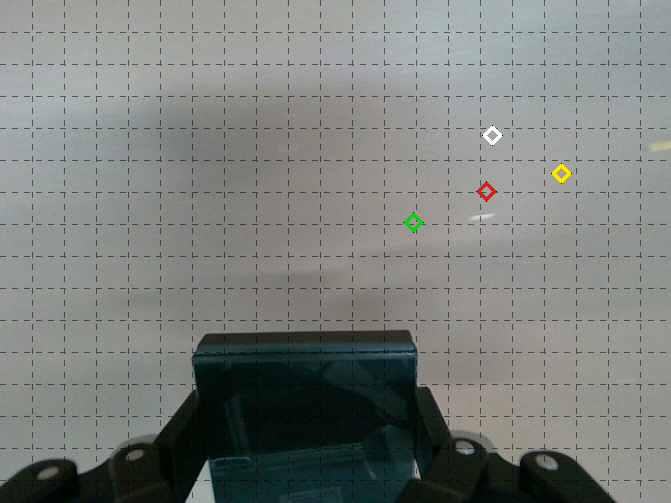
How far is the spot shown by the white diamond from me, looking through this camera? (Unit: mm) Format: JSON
{"estimate_mm": 182}

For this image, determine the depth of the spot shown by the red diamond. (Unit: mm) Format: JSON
{"estimate_mm": 192}

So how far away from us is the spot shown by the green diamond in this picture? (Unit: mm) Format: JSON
{"estimate_mm": 199}

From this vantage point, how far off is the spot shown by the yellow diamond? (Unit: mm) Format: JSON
{"estimate_mm": 188}

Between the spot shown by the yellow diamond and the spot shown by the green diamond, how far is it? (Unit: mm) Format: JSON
{"estimate_mm": 72}

